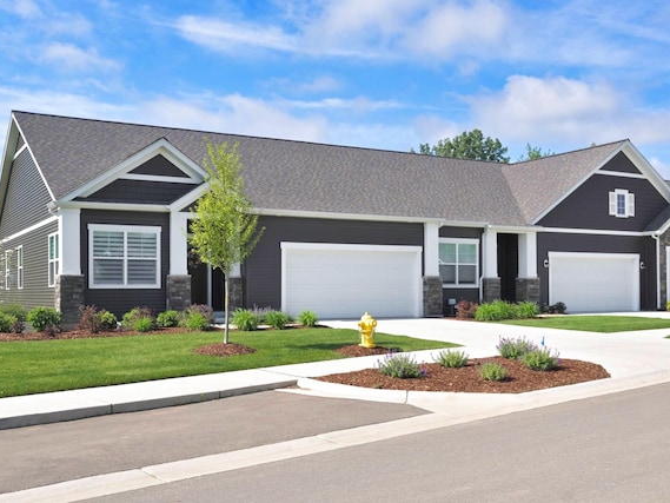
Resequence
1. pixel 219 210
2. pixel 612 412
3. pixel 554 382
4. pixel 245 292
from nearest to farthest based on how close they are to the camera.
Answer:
pixel 612 412 < pixel 554 382 < pixel 219 210 < pixel 245 292

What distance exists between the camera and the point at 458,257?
1110 inches

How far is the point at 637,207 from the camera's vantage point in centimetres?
3204

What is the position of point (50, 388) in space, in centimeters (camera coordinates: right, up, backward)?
(-435, -209, -1127)

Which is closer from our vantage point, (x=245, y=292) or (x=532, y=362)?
(x=532, y=362)

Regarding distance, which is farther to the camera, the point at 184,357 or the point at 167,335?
the point at 167,335

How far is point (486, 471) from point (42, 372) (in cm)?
838

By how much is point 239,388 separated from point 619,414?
554 centimetres

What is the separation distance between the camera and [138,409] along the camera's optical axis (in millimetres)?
10364

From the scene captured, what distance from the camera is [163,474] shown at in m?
7.18

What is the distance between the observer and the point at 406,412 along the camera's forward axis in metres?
10.1

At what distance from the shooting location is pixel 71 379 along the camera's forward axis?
38.8ft

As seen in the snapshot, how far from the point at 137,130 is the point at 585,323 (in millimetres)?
16736

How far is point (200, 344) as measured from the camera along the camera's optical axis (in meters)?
16.2

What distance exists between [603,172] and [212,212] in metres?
21.1

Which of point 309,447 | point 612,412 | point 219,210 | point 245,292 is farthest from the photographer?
point 245,292

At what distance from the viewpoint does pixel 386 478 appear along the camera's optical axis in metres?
6.76

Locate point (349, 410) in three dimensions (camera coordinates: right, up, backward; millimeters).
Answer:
(196, -2206, -10259)

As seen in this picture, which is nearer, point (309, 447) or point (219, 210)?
point (309, 447)

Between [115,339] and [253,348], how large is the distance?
156 inches

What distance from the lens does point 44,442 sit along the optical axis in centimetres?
857

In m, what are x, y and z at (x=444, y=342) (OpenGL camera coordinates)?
(2.61, -2.16, -17.64)

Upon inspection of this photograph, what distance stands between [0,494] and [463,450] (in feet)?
14.8
